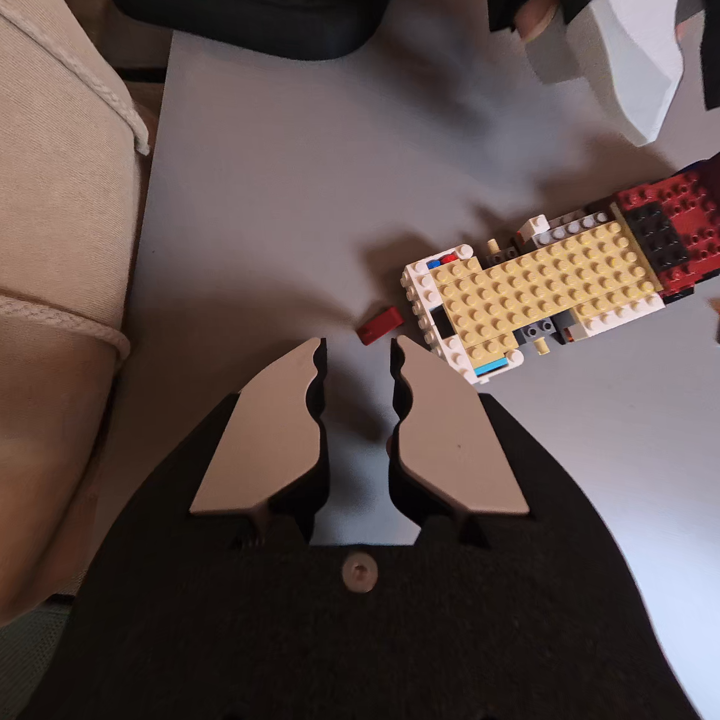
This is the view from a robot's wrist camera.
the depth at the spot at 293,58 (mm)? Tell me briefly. 185mm or so.
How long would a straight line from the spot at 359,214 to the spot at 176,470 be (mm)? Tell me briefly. Close to 154mm.
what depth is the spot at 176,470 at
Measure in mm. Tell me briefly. Approximately 70mm.
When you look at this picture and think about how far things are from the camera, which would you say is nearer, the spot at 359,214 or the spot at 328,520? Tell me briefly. Going with the spot at 328,520.
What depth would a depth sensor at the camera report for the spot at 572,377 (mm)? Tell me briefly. Close to 158mm.
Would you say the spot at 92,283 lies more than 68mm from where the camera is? yes
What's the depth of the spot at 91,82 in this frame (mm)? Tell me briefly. I'd estimate 123mm.
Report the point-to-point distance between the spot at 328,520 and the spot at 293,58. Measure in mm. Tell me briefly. They're about 267mm apart.
